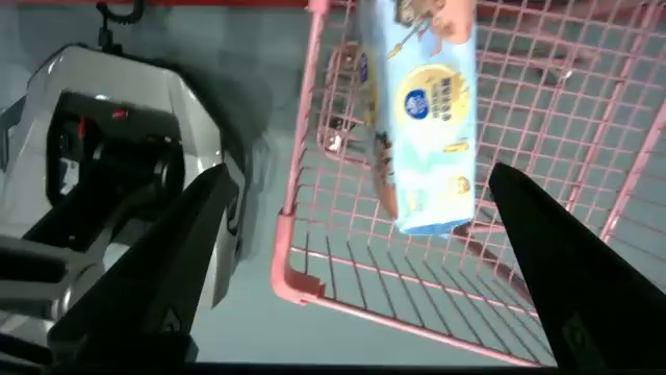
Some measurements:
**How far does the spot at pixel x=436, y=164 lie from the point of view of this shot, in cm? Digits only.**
28.1

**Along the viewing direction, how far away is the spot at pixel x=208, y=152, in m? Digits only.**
0.794

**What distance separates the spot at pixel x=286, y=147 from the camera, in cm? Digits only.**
99.4

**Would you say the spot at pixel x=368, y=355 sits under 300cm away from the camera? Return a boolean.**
True

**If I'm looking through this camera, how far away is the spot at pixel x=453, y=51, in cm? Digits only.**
26.6

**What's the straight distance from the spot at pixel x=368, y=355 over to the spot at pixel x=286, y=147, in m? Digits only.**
0.794

